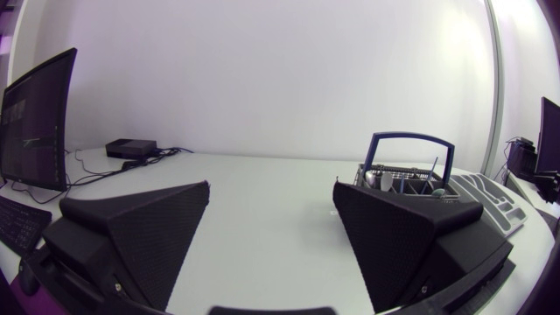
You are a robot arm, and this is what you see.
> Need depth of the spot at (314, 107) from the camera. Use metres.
Approximately 0.759 m.
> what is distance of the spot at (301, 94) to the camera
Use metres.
Approximately 0.747 m.
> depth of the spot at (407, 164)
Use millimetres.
Approximately 768 mm.
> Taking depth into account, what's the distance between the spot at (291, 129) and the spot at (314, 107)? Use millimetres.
Approximately 126 mm.
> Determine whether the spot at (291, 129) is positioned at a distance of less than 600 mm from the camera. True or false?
False.
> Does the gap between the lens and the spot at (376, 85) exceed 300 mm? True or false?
True.
